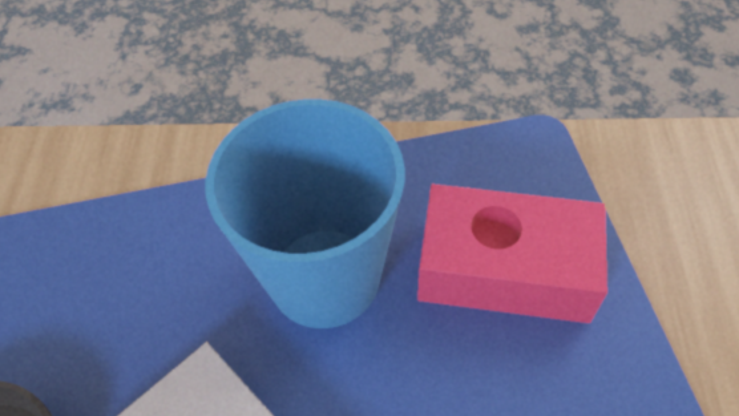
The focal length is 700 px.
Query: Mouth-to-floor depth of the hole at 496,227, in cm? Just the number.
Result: 1.2
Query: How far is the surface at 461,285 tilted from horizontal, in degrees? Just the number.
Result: 90
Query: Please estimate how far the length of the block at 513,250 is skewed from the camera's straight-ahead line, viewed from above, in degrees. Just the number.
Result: 78
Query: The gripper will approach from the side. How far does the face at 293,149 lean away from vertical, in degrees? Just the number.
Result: 8
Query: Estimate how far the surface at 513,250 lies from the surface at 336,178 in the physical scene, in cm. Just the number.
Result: 7.7
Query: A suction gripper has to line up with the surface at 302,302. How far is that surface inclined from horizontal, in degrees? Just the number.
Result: 82
